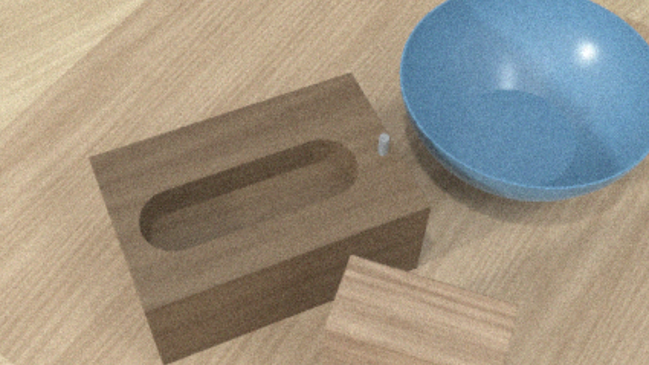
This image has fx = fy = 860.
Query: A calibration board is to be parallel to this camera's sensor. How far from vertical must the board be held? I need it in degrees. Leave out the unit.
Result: 56
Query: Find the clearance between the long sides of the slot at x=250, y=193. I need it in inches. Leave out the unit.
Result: 1.4
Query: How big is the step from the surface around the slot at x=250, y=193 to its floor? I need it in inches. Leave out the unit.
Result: 0.8
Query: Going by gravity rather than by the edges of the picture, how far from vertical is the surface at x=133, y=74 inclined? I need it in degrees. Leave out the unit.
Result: 90
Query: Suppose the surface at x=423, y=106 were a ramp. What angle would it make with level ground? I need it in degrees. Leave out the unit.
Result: 49
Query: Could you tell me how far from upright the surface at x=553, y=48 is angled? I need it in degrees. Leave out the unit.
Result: 39
